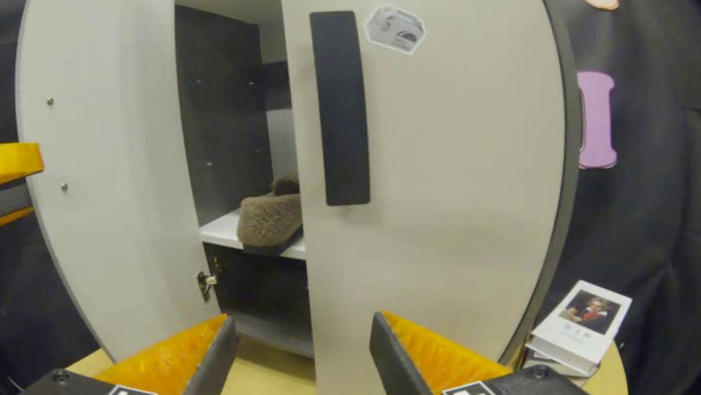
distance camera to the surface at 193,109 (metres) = 0.445
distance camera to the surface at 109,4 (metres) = 0.234
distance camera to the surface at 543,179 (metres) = 0.241
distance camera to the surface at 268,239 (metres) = 0.382
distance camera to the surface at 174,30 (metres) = 0.376
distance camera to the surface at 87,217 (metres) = 0.260
